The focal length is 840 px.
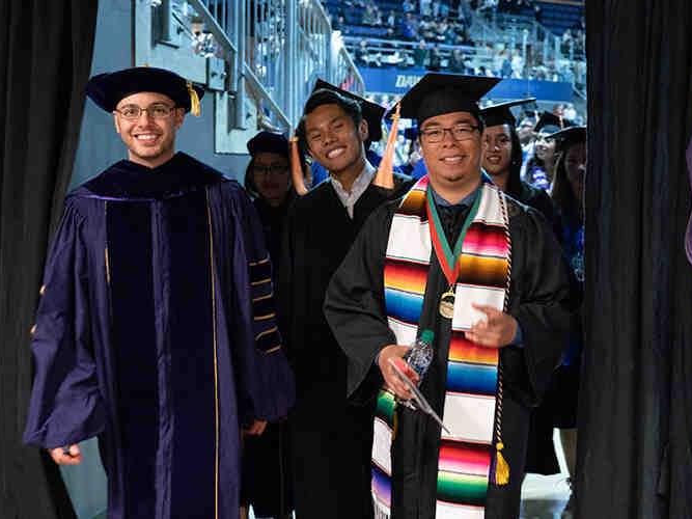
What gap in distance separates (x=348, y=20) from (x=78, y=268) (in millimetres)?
19158

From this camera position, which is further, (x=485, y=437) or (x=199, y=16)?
(x=199, y=16)

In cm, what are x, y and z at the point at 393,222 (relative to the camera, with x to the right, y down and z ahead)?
(15, -12, 268)

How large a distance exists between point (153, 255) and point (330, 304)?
598 millimetres

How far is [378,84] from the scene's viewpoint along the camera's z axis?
730 inches

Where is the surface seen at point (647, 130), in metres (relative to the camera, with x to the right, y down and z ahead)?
(0.97, -0.42, 2.77)

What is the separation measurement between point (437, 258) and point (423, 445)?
56 cm

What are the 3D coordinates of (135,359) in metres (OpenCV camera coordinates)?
(-0.68, 0.32, 2.70)

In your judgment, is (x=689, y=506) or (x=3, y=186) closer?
(x=689, y=506)

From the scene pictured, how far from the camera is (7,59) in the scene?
10.6 ft

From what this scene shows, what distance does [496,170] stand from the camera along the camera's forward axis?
395 cm

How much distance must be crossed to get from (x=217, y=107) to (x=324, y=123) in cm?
267

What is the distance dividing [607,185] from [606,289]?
34 cm

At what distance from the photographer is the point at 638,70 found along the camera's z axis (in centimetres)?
278

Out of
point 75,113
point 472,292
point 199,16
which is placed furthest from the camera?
point 199,16

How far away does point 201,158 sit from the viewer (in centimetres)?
555

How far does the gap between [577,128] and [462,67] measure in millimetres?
15766

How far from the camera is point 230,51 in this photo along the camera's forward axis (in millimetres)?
6776

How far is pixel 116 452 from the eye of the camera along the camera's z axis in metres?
2.72

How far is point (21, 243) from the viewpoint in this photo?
3.23 meters

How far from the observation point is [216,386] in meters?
2.79

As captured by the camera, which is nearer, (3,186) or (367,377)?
(367,377)

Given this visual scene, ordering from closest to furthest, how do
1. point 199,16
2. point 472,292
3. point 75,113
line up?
point 472,292, point 75,113, point 199,16
